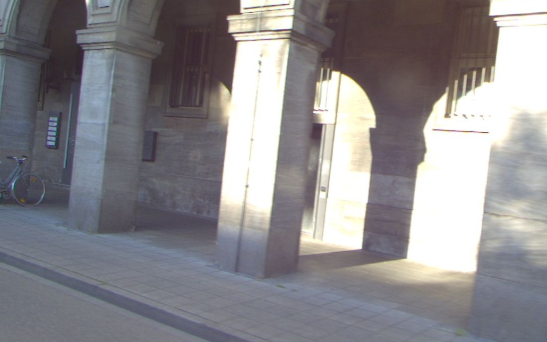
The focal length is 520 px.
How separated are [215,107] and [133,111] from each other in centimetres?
333

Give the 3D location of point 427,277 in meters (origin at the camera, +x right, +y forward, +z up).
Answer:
(2.31, 7.64, -1.55)

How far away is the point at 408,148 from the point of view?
931 centimetres

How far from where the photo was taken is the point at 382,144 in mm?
9655

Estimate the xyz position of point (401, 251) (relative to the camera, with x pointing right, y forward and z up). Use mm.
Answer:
(2310, 9194, -1403)

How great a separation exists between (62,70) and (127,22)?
8495 millimetres

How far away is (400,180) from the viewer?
9339 mm

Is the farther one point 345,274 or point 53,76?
point 53,76

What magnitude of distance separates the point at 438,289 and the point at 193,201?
23.8 feet

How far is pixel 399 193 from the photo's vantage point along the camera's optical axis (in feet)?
30.6

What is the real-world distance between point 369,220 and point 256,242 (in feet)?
11.4

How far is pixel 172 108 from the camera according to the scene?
13.6m

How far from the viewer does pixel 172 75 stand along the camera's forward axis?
44.2 feet

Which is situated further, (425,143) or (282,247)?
(425,143)

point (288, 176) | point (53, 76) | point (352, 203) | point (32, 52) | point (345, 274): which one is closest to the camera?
point (288, 176)

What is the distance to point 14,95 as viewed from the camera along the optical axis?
38.2ft

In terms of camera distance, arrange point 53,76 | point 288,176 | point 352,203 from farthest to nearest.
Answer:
point 53,76 → point 352,203 → point 288,176

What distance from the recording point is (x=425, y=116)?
9118 millimetres

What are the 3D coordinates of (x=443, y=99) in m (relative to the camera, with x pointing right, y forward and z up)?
(2.97, 8.88, 1.21)

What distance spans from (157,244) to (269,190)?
2.73 meters

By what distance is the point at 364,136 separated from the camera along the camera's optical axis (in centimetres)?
991

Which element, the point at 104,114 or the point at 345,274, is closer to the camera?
the point at 345,274

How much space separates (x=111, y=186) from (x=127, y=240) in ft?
3.28
